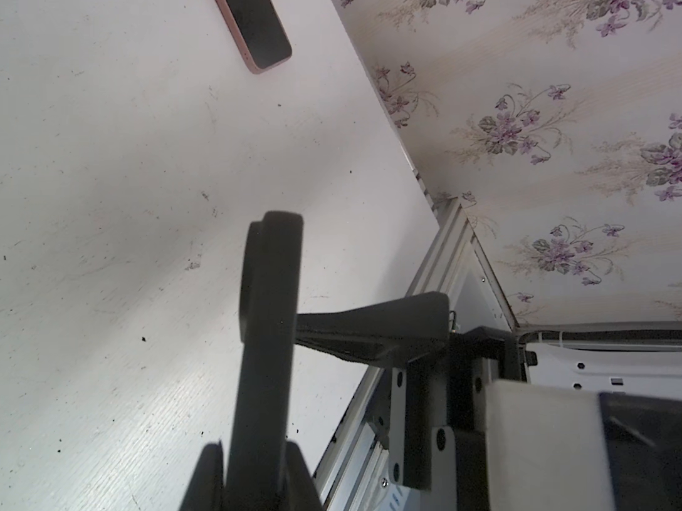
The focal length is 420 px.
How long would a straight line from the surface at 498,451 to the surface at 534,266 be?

It comes to 76.7cm.

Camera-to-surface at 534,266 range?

It's roughly 81.7cm from the lens.

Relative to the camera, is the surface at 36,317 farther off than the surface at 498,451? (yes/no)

Yes

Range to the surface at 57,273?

Around 26.5cm.

